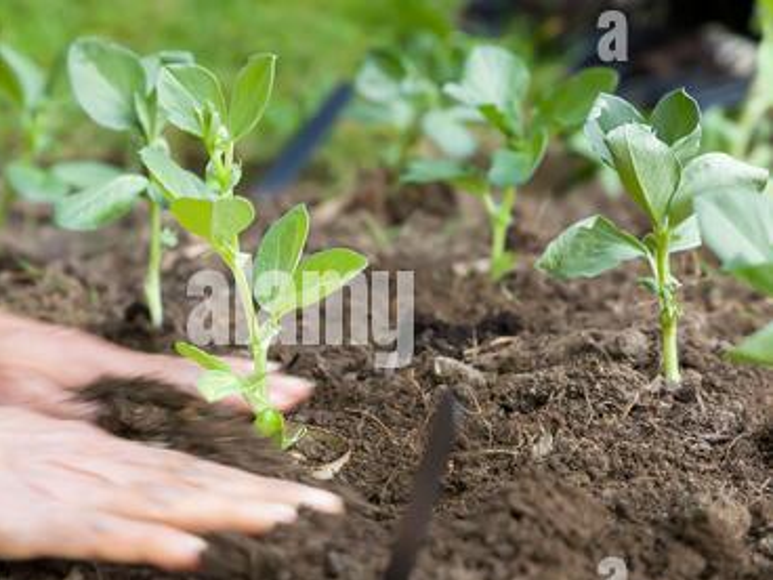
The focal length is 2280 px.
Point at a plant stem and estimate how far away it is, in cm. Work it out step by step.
Pixel: (666, 307)
Opposite edges: (662, 230), (673, 383)
Size in pixels = sqrt((673 - 662)^2 + (383 - 230)^2) = 153 px
Actual size: about 6.1 cm
Distance from the camera = focal length * actual size / size in pixels = 2280 * 6.1 / 153 = 90.9 cm
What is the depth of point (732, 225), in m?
0.82
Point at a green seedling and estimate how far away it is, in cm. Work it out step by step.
Pixel: (230, 219)
Opposite edges: (204, 68), (288, 442)
Size in pixels = sqrt((288 - 204)^2 + (442 - 68)^2) = 383 px
Actual size: about 14.9 cm
Distance from the camera = focal length * actual size / size in pixels = 2280 * 14.9 / 383 = 88.7 cm
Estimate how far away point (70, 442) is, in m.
0.85
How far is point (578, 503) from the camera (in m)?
0.82
